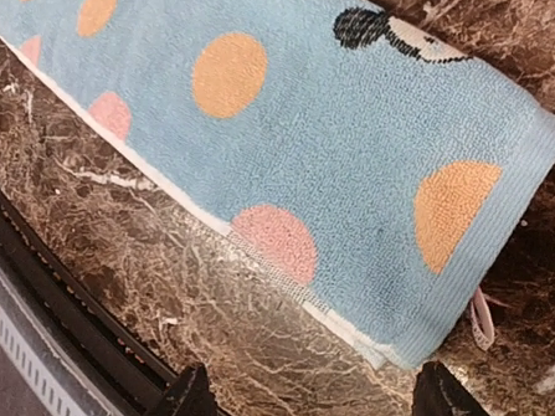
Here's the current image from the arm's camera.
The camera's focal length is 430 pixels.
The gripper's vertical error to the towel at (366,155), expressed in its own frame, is 20 mm up.
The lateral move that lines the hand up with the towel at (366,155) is 21 mm right.
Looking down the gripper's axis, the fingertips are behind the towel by 90 mm.
